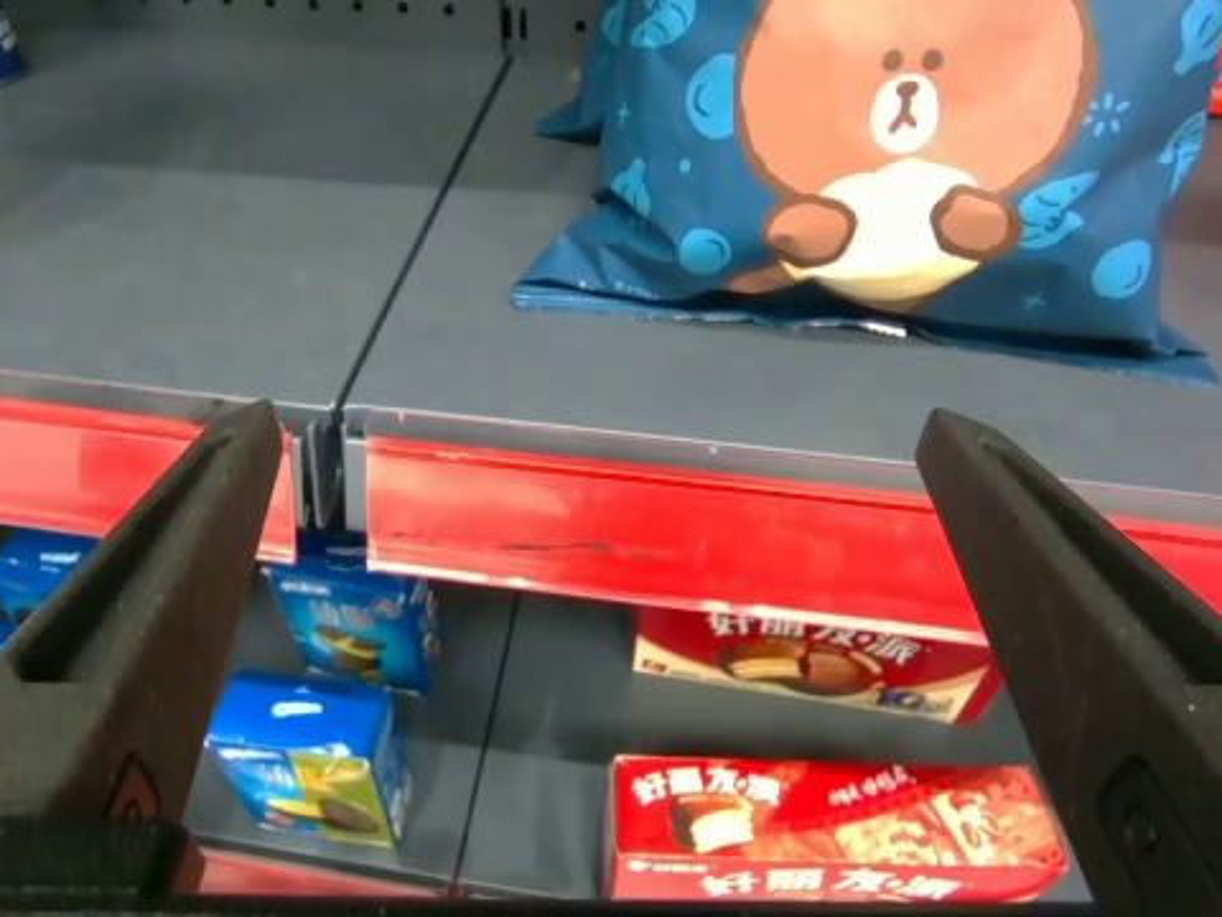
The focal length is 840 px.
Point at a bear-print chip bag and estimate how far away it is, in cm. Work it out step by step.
Position in the image: (897, 164)
Endpoints: (602, 174), (1178, 191)
Size in the image = √((1178 − 602)² + (191 − 174)²) = 576 px
Physical size ≈ 15.5 cm
Depth = focal length × physical size ÷ size in the image = 840 × 15.5 ÷ 576 = 22.6 cm
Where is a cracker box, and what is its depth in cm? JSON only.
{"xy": [304, 739], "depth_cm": 48.6}
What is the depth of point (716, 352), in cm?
25.7
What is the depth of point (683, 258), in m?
0.243
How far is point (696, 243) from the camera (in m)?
0.239
